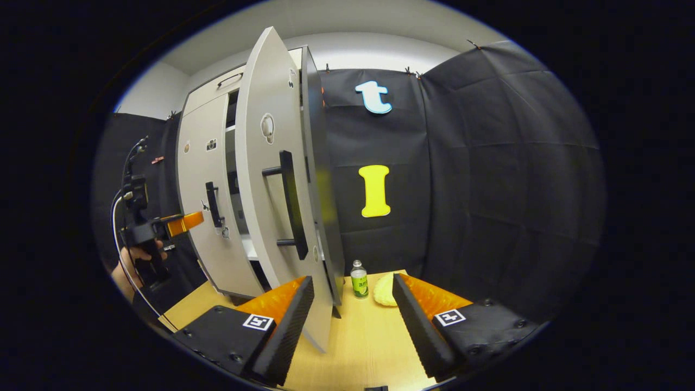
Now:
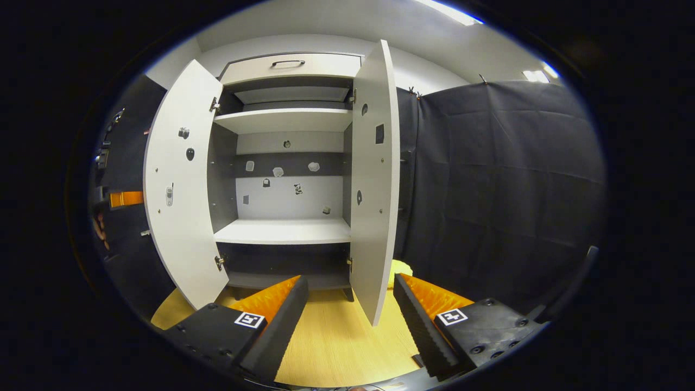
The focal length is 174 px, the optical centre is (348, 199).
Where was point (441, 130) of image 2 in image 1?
[450, 108]
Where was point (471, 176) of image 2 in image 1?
[494, 161]
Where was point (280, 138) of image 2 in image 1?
hidden
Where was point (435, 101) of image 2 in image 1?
[436, 78]
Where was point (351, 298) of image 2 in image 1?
[338, 315]
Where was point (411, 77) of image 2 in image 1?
[407, 58]
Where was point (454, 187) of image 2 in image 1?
[477, 176]
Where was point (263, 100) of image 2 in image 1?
hidden
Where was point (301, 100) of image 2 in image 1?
hidden
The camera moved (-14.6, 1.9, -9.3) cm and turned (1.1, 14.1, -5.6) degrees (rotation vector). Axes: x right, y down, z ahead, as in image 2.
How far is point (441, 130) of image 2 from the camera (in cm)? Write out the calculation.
In image 1: (450, 108)
Lens distortion: too large to triangulate
Depth ≈ 68.4 cm
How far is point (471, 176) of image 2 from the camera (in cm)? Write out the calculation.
In image 1: (494, 161)
Lens distortion: too large to triangulate
Depth ≈ 59.5 cm
